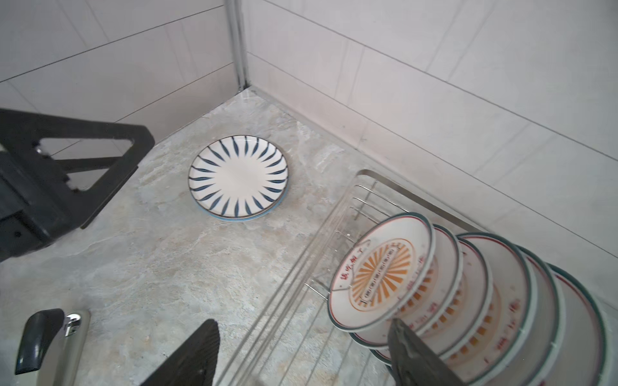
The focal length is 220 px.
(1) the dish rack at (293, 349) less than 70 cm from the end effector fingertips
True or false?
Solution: true
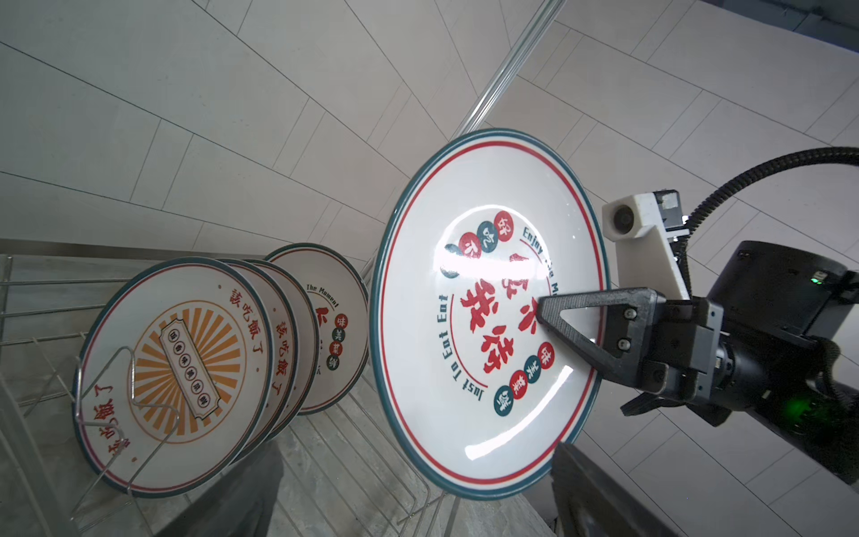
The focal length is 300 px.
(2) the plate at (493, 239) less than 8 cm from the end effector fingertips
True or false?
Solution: false
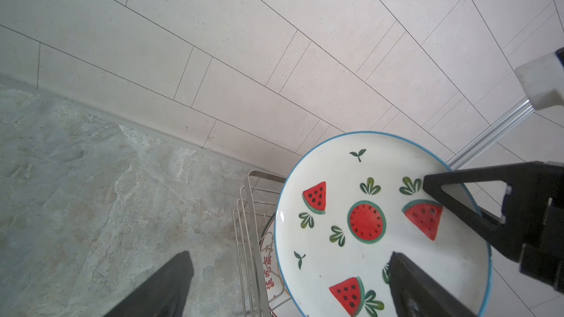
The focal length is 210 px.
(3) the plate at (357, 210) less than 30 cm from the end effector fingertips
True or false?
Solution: true
